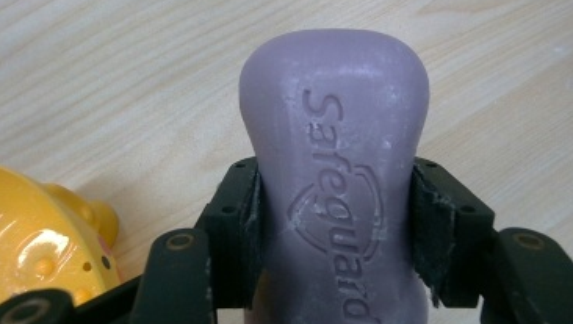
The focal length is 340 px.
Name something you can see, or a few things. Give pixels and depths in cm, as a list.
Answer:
- yellow dish (21, 244): 15.5 cm
- purple soap bar (334, 188): 8.0 cm

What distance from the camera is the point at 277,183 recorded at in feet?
0.275

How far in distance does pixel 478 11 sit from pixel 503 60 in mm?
35

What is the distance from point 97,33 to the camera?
19.2 cm

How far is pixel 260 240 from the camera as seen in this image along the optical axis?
88 mm

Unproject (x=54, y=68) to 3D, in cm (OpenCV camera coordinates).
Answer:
(-12.5, -5.1, 18.8)

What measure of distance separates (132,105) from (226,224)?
144 mm

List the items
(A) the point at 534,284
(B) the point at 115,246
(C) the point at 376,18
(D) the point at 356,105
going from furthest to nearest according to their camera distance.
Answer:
1. (C) the point at 376,18
2. (B) the point at 115,246
3. (D) the point at 356,105
4. (A) the point at 534,284

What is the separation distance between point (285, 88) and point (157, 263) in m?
0.045

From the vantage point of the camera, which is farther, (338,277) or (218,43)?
(218,43)

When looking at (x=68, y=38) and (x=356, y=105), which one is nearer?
(x=356, y=105)

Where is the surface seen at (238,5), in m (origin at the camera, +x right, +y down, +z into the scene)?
(-0.028, -0.091, 0.199)

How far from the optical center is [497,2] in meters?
0.211

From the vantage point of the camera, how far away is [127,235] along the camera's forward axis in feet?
0.593

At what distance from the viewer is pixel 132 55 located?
19.2 centimetres

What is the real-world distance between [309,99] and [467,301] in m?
0.057

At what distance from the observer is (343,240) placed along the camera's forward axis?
0.080 m

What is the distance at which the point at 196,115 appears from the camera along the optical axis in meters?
0.190
